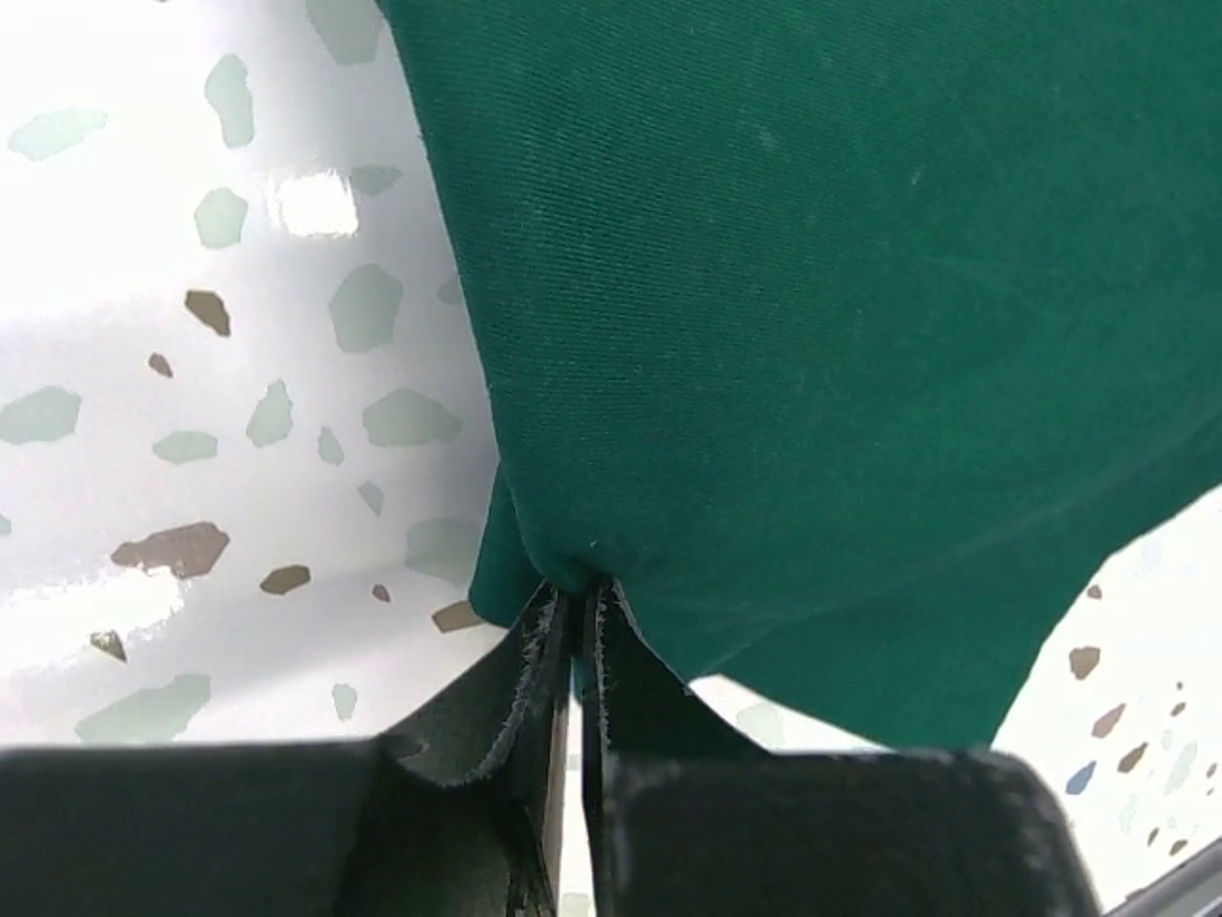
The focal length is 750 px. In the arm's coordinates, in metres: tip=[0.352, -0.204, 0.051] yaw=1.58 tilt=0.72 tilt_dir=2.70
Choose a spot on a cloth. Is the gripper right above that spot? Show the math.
Cloth: at (821, 306)
Where the gripper would land: (529, 530)
Gap right in the picture ≈ 0.052 m
Gap up in the picture ≈ 0.056 m
Picture right, in the arm's axes = (cos(yaw), sin(yaw)) = (cos(1.58), sin(1.58)) = (-0.009, 1.000)
Picture up, in the arm's axes = (-sin(yaw), cos(yaw)) = (-1.000, -0.009)
Move = gap right × picture right + gap up × picture up = 0.052 × (-0.009, 1.000) + 0.056 × (-1.000, -0.009) = (-0.056, 0.051) m
New position = tip + move = (0.352, -0.204) + (-0.056, 0.051) = (0.296, -0.153) m
Distance to move = √((-0.056)² + 0.051²) = 0.076 m
Lined up (within 0.02 m)? 0.076 ≥ 0.02, so no
